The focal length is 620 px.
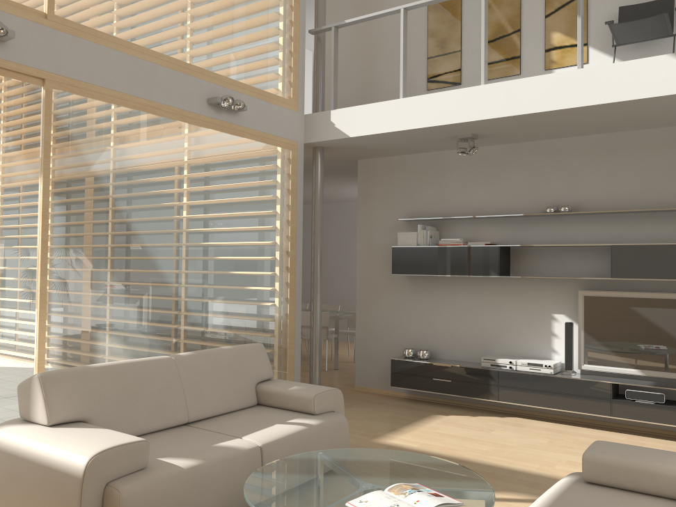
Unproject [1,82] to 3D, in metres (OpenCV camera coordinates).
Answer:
(-2.12, -1.08, 3.88)

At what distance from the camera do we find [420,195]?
6.82m

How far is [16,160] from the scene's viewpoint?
396 cm

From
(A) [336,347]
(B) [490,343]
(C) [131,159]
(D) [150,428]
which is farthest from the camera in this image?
(A) [336,347]

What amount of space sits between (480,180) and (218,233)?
9.16 feet

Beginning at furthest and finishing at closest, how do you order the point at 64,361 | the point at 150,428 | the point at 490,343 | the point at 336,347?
the point at 336,347, the point at 490,343, the point at 64,361, the point at 150,428

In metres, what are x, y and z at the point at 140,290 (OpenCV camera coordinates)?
(-1.51, 0.28, 4.71)

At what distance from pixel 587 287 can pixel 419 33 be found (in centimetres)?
330

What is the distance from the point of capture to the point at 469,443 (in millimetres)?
5042

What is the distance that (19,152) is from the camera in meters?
3.98

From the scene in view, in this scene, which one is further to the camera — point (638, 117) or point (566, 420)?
point (566, 420)

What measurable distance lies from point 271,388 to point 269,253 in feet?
5.99

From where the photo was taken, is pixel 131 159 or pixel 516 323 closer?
pixel 131 159

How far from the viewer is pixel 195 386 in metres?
4.00

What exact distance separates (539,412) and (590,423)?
18.7 inches

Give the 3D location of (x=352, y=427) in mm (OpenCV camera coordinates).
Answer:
(130, 1550, 5499)

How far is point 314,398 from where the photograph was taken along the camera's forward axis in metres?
4.16

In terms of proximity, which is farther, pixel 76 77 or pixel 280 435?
pixel 76 77

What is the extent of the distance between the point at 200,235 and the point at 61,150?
4.47ft

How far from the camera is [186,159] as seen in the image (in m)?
5.09

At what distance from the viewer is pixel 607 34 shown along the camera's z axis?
574 centimetres

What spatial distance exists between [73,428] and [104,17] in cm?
293

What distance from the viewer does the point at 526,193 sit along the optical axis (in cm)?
614
